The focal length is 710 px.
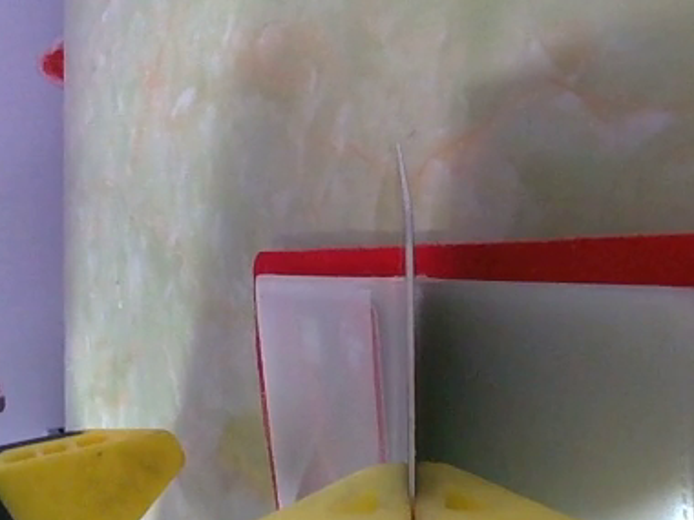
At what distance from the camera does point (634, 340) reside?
0.295 ft

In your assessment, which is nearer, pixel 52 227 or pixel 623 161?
pixel 623 161

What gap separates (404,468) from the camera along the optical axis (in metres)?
0.089

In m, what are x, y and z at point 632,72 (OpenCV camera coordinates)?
(0.040, -0.027, 0.097)

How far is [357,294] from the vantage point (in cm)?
14.8

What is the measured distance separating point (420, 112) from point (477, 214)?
27mm

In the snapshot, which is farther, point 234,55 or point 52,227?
point 52,227

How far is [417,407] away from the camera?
0.434 ft

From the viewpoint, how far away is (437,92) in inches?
5.38

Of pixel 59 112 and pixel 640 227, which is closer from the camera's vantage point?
pixel 640 227

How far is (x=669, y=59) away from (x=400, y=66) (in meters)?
0.066

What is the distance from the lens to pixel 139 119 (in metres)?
0.339

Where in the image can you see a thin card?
[410,318]

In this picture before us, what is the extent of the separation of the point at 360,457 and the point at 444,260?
4.7cm

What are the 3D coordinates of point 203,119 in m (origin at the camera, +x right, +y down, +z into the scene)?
(-0.051, -0.051, 0.259)

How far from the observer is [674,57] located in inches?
3.57

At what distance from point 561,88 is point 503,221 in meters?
0.025

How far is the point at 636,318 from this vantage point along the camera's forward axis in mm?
90
